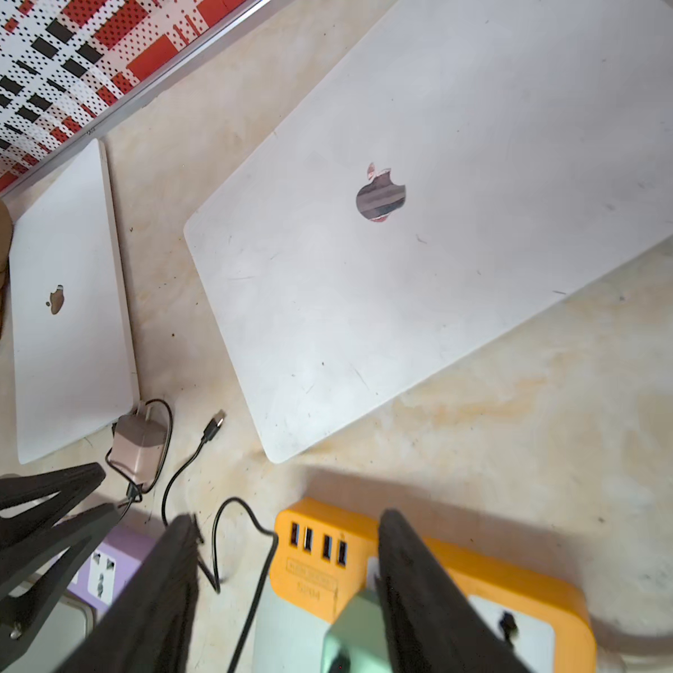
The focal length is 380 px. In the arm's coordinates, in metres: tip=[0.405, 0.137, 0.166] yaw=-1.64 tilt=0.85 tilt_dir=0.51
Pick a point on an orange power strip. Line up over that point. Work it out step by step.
Orange power strip: at (329, 543)
Where the gripper would land: (422, 475)
Gap right in the picture ≈ -0.051 m
Gap up in the picture ≈ -0.037 m
Picture right, in the arm's axes = (cos(yaw), sin(yaw)) = (cos(-1.64), sin(-1.64)) = (-0.069, -0.998)
Picture up, in the arm's axes = (-sin(yaw), cos(yaw)) = (0.998, -0.069)
Move = gap right * picture right + gap up * picture up = -0.051 * (-0.069, -0.998) + (-0.037) * (0.998, -0.069) = (-0.033, 0.053) m
Target = tip + move = (0.405, 0.137) + (-0.033, 0.053) = (0.372, 0.190) m
Length of the move = sqrt((-0.033)^2 + 0.053^2) = 0.062 m
Lined up already (within 0.02 m)? 0.062 >= 0.02, so no
